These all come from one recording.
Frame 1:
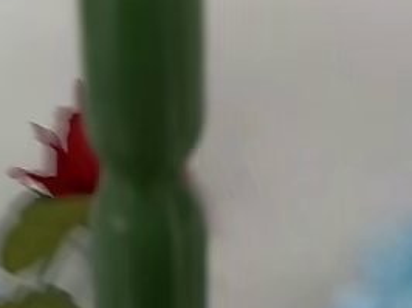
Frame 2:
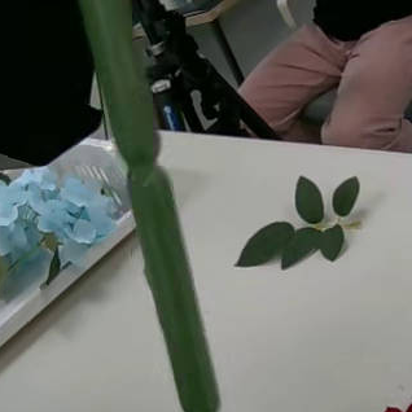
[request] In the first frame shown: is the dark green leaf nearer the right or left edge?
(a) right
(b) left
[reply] b
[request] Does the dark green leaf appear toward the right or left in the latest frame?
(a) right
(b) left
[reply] a
